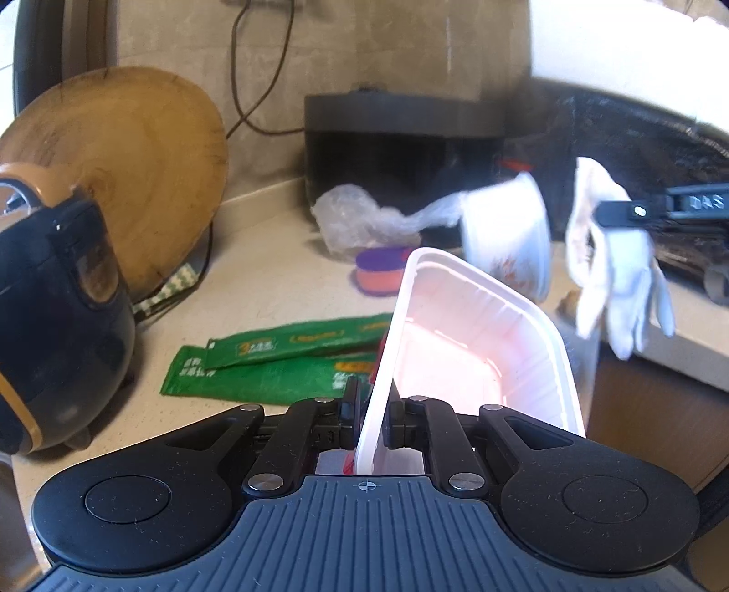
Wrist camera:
Operator: camera to the tray @ 479,346 distance pls
Answer in inches.
Robot: 8.8
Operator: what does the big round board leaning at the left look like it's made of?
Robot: It looks like it's made of wood.
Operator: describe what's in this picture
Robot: A black gripper holds a white plastic container over a cluttered kitchen counter with green packets, a sponge, a tipped white tub, a white glove and dark appliances.
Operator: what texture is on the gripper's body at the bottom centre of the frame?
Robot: parallel ridges
